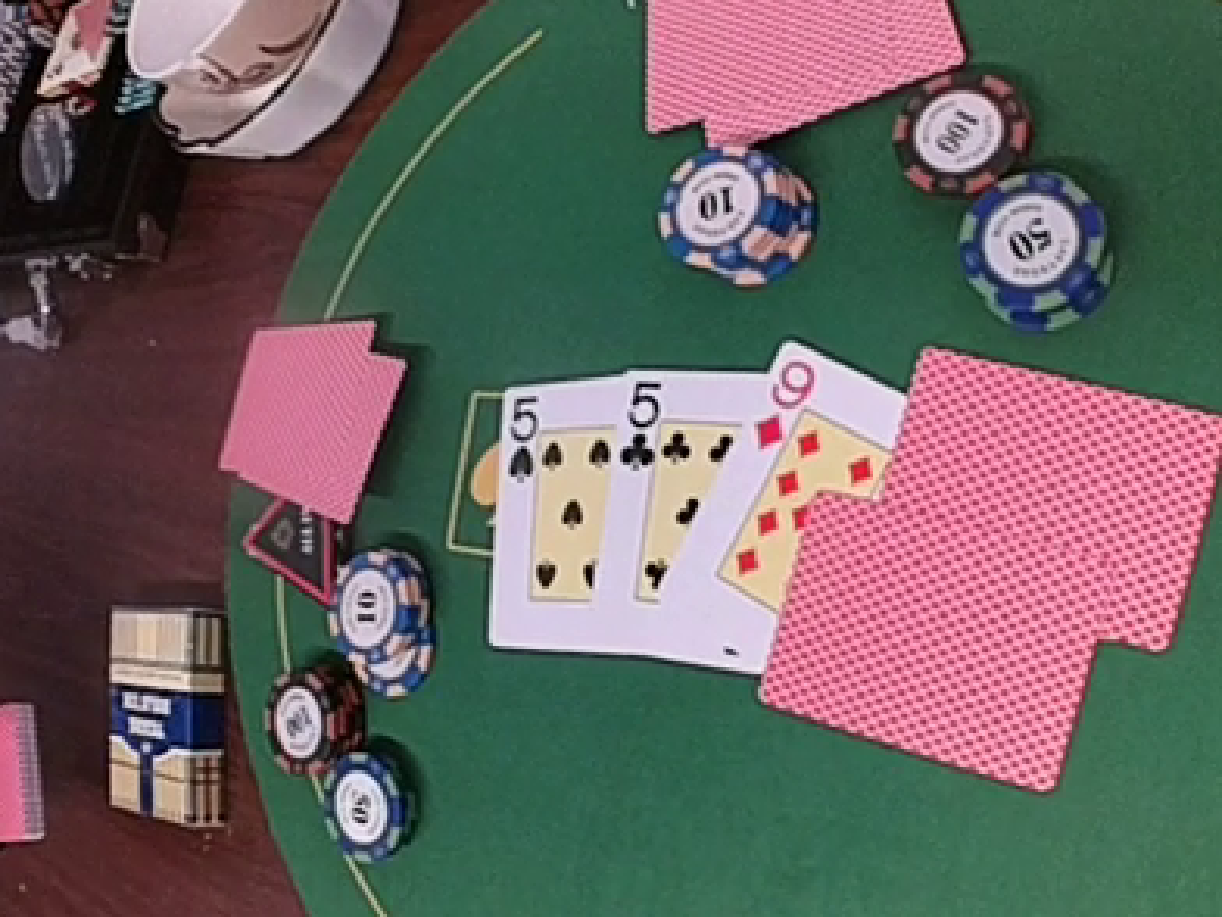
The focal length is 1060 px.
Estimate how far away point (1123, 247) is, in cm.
27.7
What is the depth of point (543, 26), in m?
0.38
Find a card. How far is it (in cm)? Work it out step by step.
Location: (821, 425)
Edge pixels: (707, 665), (852, 368)
Size in the image = sqrt((852 - 707)^2 + (665 - 368)^2) = 331 px
True size: about 9.7 cm
Distance from the camera = focal length * true size / size in the image = 1060 * 9.7 / 331 = 31.1 cm
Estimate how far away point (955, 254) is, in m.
0.30
